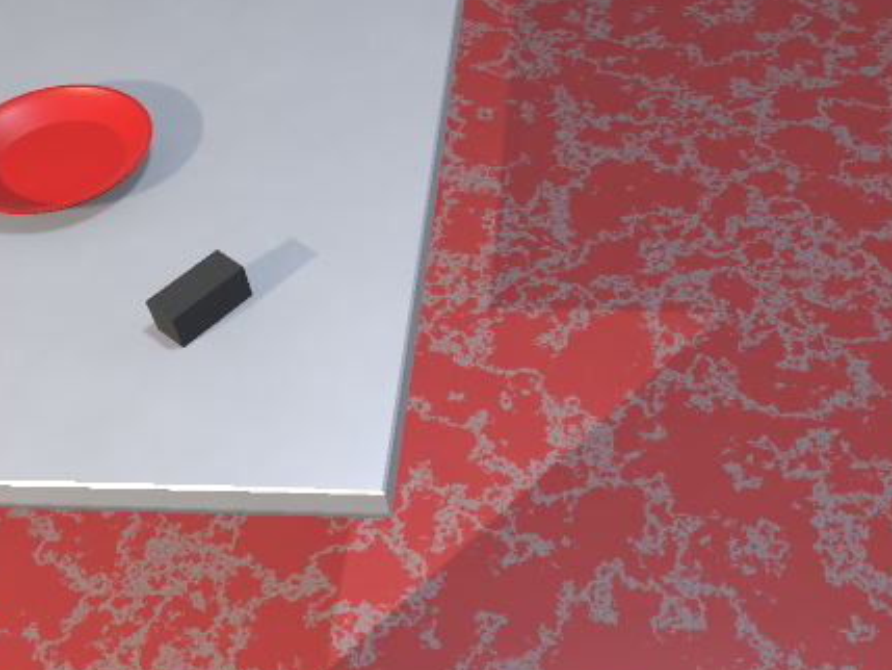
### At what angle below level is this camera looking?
~49 deg

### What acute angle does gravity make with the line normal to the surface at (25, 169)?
~0 deg

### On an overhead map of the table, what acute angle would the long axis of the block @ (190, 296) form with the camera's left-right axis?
~48 deg

